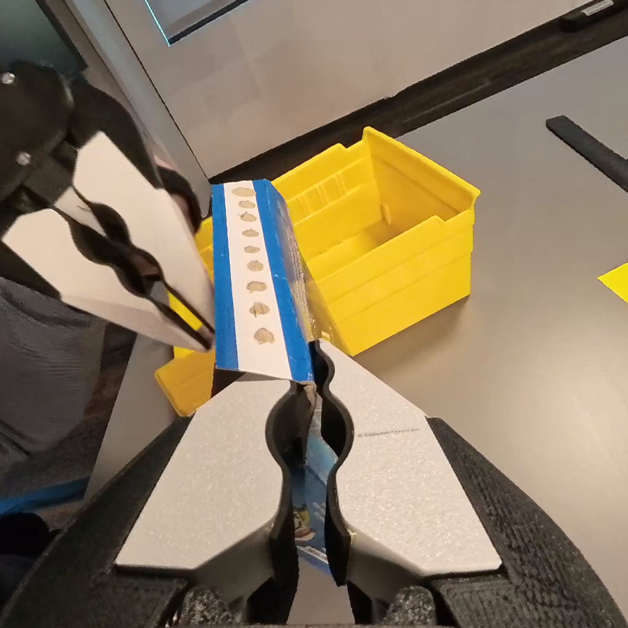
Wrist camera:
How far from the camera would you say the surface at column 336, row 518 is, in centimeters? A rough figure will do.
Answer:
7 cm
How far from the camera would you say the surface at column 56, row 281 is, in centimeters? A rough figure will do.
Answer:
17 cm
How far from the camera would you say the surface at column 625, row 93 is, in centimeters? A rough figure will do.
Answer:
52 cm
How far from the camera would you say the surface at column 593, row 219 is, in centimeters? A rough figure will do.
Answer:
40 cm
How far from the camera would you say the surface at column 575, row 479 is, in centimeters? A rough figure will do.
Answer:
24 cm
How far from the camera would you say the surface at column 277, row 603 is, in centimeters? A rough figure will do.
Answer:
24 cm
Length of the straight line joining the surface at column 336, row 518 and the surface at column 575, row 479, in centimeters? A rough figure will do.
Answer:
24 cm
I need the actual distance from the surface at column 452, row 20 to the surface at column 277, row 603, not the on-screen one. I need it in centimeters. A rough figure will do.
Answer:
300 cm
